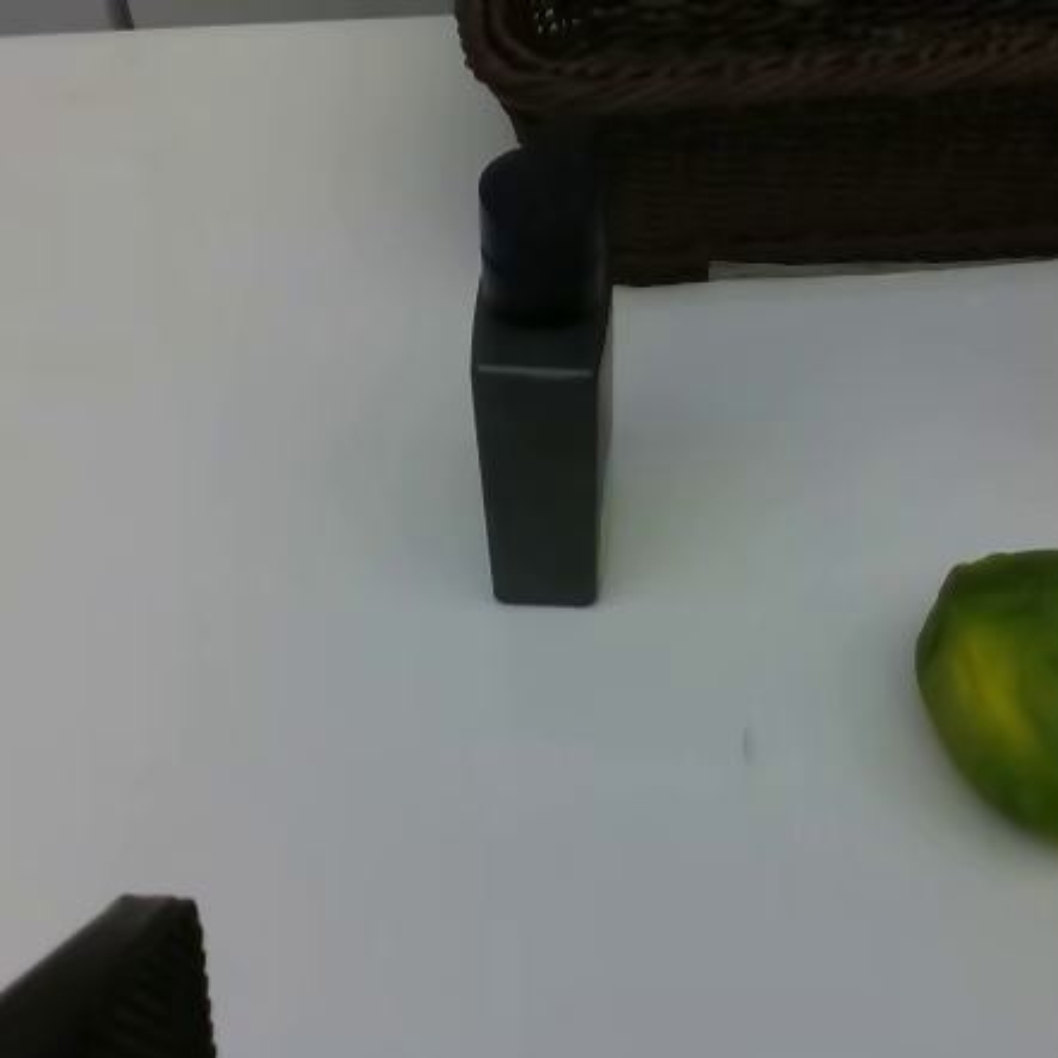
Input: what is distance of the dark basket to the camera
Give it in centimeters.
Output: In this image, the depth of the dark basket is roughly 48.1 centimeters.
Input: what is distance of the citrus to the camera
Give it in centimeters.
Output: In this image, the depth of the citrus is roughly 37.9 centimeters.
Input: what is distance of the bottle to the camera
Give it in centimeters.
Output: In this image, the depth of the bottle is roughly 37.2 centimeters.
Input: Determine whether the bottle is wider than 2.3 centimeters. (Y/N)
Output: Y
